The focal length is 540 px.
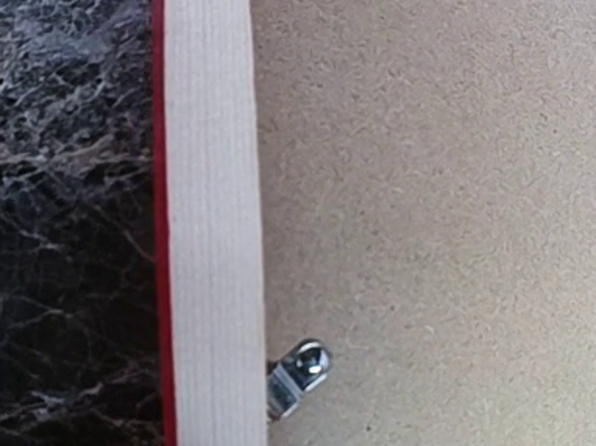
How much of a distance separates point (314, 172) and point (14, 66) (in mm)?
63

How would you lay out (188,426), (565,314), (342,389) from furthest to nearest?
1. (565,314)
2. (342,389)
3. (188,426)

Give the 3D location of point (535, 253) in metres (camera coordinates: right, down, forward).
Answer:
(0.058, 0.007, 0.122)

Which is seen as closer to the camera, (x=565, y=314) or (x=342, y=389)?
(x=342, y=389)

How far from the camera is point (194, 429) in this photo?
0.268 ft

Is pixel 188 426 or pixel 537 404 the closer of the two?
pixel 188 426

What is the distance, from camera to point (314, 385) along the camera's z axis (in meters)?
0.102

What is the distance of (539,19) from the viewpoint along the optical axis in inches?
5.10

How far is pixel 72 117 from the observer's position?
9.5cm

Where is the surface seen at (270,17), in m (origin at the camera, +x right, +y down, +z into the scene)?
(-0.005, -0.043, 0.106)

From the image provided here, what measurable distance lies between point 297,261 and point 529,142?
6.8 centimetres

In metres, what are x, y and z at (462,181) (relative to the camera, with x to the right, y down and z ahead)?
(0.037, -0.009, 0.116)

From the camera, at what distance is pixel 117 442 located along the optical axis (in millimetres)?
95

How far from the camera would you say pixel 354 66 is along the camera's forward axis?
0.110m

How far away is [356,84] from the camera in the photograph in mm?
110

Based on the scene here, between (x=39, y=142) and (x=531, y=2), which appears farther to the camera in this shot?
(x=531, y=2)

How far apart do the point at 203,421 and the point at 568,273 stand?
0.319 ft

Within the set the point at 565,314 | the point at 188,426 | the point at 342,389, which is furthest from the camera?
the point at 565,314

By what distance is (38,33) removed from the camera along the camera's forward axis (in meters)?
0.093

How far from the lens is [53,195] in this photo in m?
0.093

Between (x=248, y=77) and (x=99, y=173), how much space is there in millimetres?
34

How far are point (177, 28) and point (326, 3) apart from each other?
0.124 feet

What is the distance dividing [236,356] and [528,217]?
0.079m
